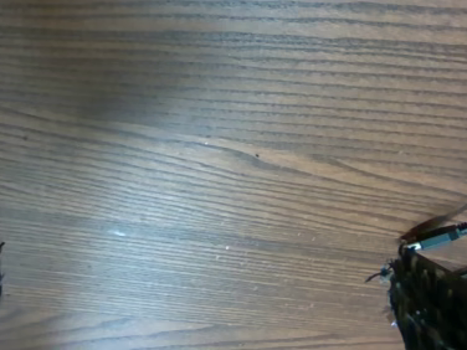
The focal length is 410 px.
end effector lateral offset to the small connector near [431, 238]:
Right: 17.9 centimeters.
the small connector near [431, 238] forward distance from tips along the gripper's axis:
16.9 centimeters.
